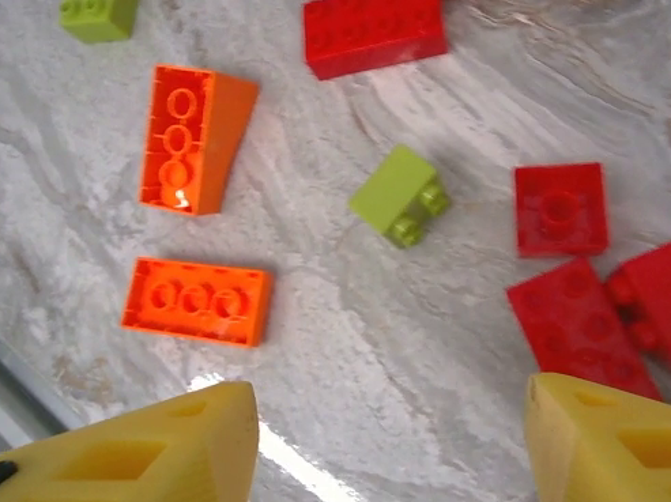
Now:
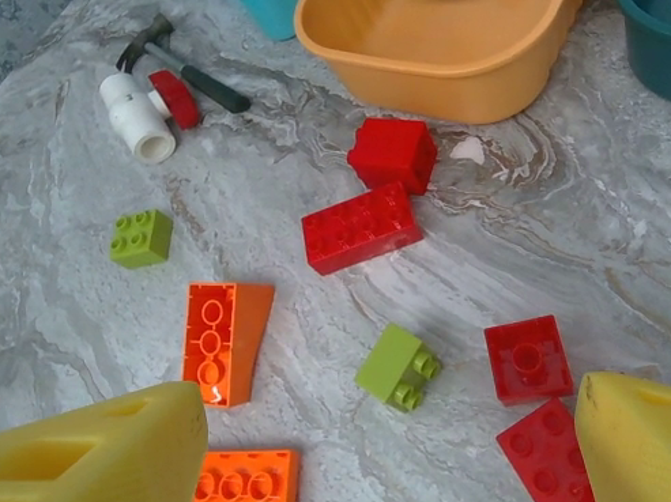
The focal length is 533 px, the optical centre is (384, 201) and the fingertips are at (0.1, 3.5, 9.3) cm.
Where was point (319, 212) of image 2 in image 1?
[325, 0]
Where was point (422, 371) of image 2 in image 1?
[429, 205]
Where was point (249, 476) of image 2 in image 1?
[214, 292]
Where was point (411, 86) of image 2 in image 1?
out of view
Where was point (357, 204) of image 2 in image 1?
out of view
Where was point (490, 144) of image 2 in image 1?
out of view
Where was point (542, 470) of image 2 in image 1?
[553, 330]
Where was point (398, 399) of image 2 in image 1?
[397, 233]
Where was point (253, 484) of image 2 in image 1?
[218, 301]
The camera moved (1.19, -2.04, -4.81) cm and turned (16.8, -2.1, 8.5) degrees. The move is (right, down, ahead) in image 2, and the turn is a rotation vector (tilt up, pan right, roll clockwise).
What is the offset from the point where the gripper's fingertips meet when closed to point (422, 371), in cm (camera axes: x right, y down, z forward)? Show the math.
Same point in image 1: (429, 205)
Lens distortion: small
Corrected for the turn = (429, 205) rotated by (-16.8, 2.1, -8.5) degrees = (463, 357)
Shift in x = 463 - 422 = 41 px
Pixels from centre = 463 - 384 = 79 px
Depth = (focal length · move right - pixels from centre · move ahead) / shift = (533 · 1.19 - 79 · (-4.81)) / 41 = (634.27 - (-379.99)) / 41 = 1014.26 / 41 = 24.7 cm
Right of the camera = (x - centre x) · depth / focal length = (422 - 384) · 24.7 / 533 = 1.8 cm
Down from the camera = (y - centre y) · depth / focal length = (371 - 201) · 24.7 / 533 = 7.9 cm
Offset = (right, down, depth) - fingertips = (1.8, 7.9, 24.7) - (0.1, 3.5, 9.3) = (1.7, 4.4, 15.4) cm
Between the fingers? no
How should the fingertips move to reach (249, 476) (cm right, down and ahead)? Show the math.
Same point in image 1: (214, 292)
Lens distortion: small, but the point shifts too little to triangulate reliably
Depth by eye ≈ 25.7 cm
Right of the camera ≈ -6.6 cm
Down from the camera ≈ 13.4 cm
Offset = (right, down, depth) - fingertips = (-6.6, 13.4, 25.7) - (0.1, 3.5, 9.3) = (-6.7, 9.9, 16.4) cm
Between the fingers? no
